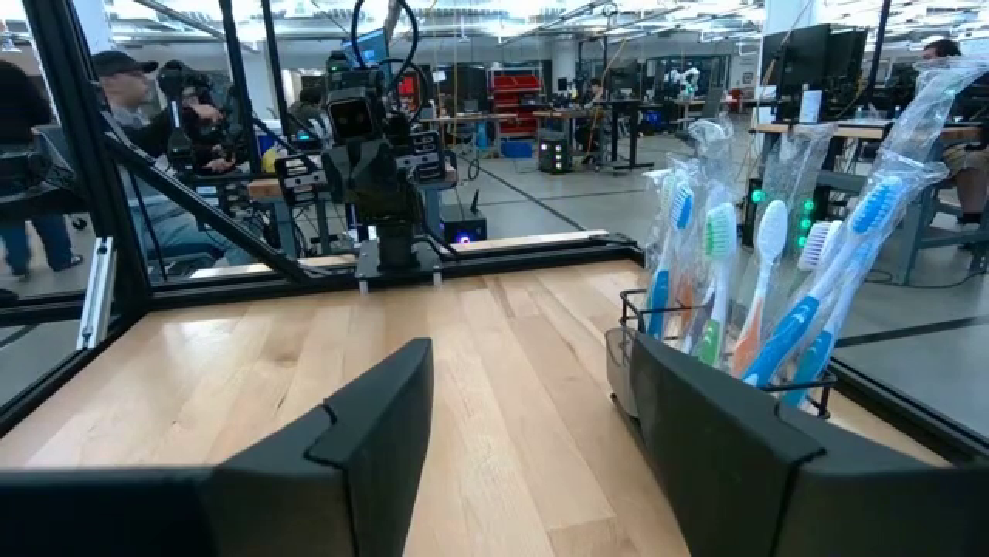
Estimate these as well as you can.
(1) what sideways move puts the gripper in line with the blue toothbrush at pixel column 873, row 211 (cm)? Positive means right.
Solution: 17.2
(2) What forward advance puts the fingertips level with the blue toothbrush at pixel column 873, row 211 (cm)?
Solution: 13.8
